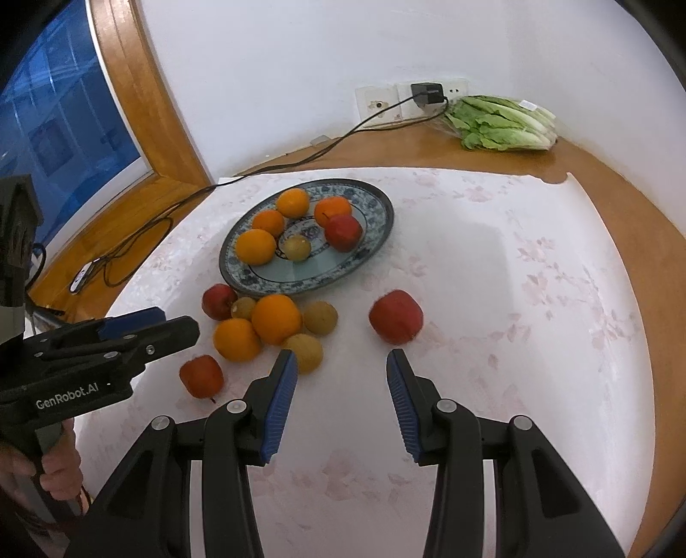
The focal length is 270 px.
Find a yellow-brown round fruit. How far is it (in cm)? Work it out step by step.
Location: (308, 349)
Edge pixels: (295, 335), (316, 367)
Apparent size = sqrt((316 - 295)**2 + (367 - 335)**2) = 38 px
True size ~ 2.4 cm
Distance from the camera = focal length * true size / apparent size = 270 * 2.4 / 38 = 17.1 cm
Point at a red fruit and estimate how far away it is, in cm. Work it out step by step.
Location: (396, 316)
Edge pixels: (381, 298), (413, 338)
Apparent size = sqrt((413 - 381)**2 + (338 - 298)**2) = 51 px
True size ~ 3.1 cm
Distance from the camera = focal length * true size / apparent size = 270 * 3.1 / 51 = 16.4 cm
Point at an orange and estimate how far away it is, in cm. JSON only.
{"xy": [277, 318], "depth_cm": 16.7}
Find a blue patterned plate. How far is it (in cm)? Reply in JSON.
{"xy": [282, 276], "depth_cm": 22.4}
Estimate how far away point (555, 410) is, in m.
0.107
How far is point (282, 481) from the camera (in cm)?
12.3
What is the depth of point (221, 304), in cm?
19.5
